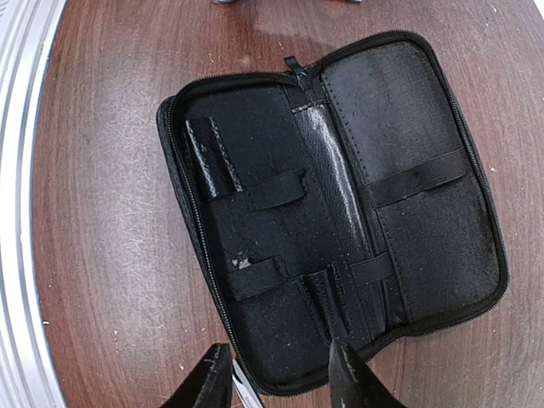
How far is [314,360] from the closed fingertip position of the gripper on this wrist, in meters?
0.107

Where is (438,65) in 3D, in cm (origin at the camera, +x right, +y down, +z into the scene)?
(12.0, -10.1, 17.4)

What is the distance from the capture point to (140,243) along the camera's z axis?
18.5 cm

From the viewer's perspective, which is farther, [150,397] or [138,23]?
[138,23]

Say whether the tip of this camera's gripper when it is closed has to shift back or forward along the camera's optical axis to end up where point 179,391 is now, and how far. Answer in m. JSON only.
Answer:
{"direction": "back", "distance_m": 0.031}

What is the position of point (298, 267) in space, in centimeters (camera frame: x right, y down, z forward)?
(1.5, 4.3, 18.6)

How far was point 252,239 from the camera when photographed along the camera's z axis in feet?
0.598

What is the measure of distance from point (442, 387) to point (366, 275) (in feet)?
0.494

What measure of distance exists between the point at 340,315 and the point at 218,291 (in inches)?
3.32

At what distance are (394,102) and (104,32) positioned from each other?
252 mm

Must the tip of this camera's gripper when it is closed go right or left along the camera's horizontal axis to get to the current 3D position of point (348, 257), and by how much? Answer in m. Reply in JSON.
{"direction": "right", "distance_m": 0.048}

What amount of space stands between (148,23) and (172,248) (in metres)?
0.192

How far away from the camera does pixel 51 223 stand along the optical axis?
0.582 ft

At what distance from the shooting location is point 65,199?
0.181 meters

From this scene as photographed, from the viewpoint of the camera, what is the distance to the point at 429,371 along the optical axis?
198mm

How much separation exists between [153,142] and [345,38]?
0.589 ft

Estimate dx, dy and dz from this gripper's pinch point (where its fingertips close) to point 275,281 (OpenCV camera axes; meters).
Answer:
(-0.002, -0.005, 0.084)

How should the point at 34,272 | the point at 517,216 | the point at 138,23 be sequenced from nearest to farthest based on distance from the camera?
the point at 34,272, the point at 138,23, the point at 517,216

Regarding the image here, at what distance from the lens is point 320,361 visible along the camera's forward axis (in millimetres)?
180

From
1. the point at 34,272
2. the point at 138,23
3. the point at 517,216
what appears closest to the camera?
the point at 34,272

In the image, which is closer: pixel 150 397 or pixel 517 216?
pixel 150 397

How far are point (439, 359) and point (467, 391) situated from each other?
0.226 feet

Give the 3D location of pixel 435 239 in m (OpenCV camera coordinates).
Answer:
(0.112, 0.026, 0.181)

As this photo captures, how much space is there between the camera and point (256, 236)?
0.601 ft

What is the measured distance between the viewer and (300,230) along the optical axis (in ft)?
0.619

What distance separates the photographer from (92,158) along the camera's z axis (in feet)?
0.610

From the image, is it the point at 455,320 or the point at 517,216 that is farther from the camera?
the point at 517,216
